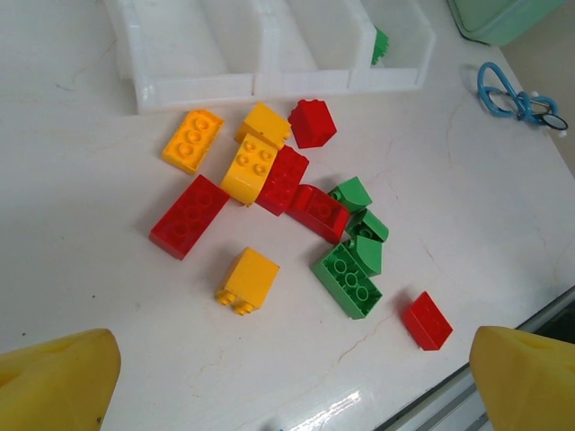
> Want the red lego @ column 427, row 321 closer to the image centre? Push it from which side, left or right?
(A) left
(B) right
B
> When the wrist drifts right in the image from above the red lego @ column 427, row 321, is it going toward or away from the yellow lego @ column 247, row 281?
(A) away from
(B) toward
A
